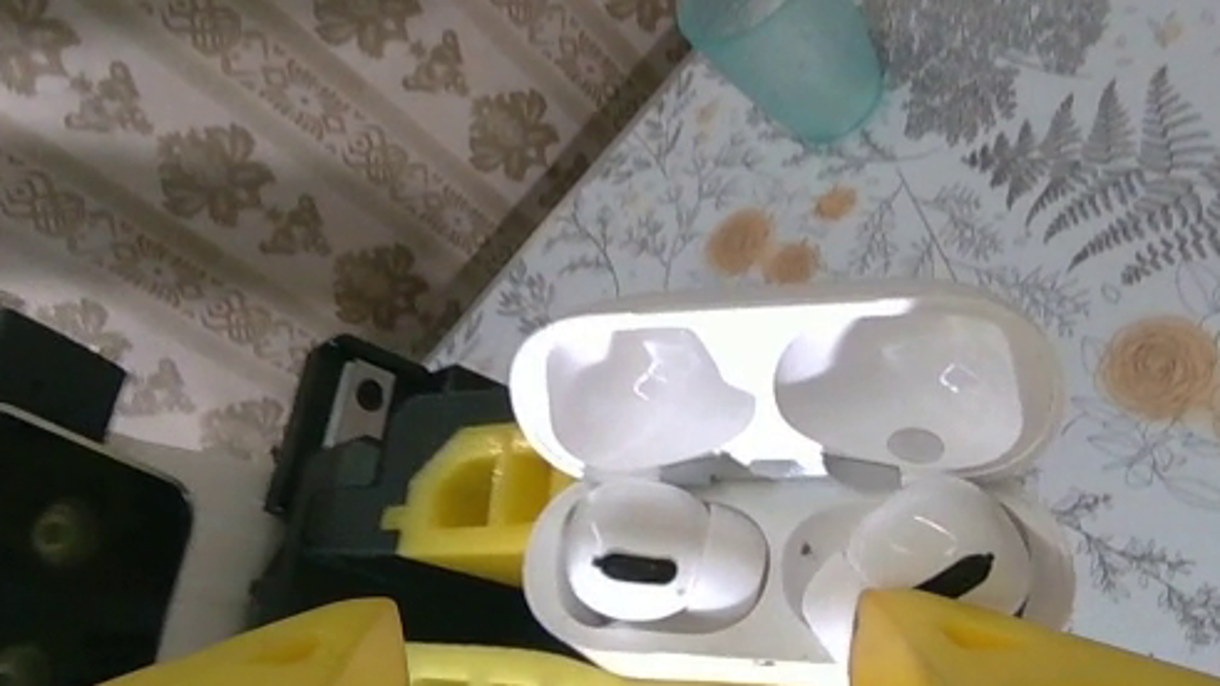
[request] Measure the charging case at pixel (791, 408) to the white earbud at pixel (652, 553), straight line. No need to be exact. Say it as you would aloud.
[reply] two centimetres
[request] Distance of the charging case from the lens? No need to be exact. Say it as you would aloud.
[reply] eleven centimetres
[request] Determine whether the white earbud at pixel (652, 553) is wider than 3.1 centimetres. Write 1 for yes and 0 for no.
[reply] 0
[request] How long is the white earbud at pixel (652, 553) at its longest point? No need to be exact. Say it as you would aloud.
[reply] two centimetres
